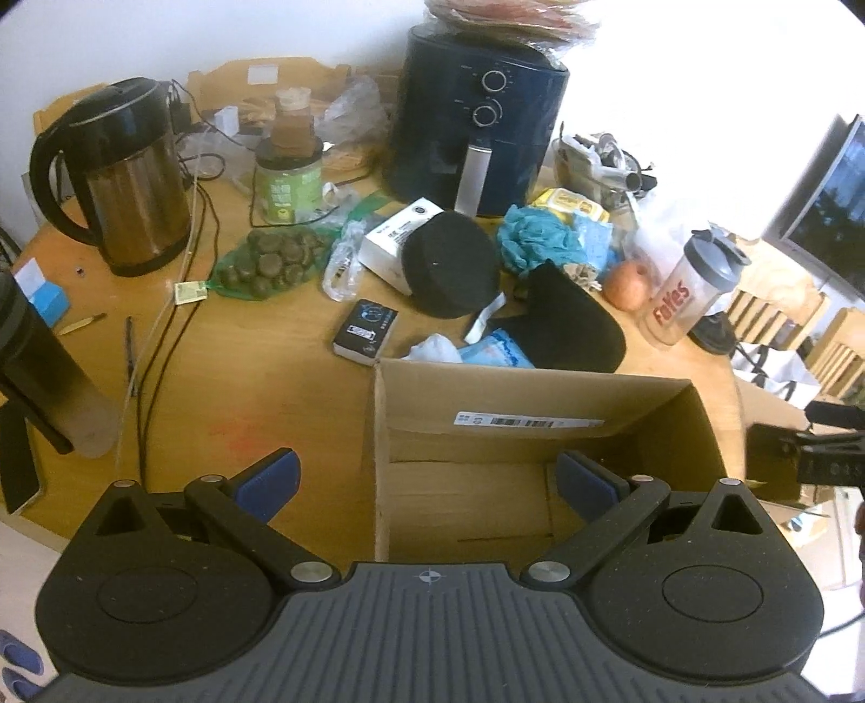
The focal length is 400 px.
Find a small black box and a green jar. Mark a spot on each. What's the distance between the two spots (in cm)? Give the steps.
Small black box: at (365, 329), depth ≈ 44.0 cm
Green jar: at (286, 184), depth ≈ 49.3 cm
Offset across the image ≈ 24.5 cm
Depth offset = 49.3 - 44.0 = 5.3 cm
Distance = √(offset across the image² + depth offset²) = √(24.5² + 5.3²) = 25.1 cm
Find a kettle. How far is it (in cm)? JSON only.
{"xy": [127, 173], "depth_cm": 35.3}
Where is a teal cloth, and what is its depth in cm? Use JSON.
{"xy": [535, 237], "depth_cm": 50.2}
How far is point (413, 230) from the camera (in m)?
0.46
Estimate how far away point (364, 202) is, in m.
0.57
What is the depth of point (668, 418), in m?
0.31
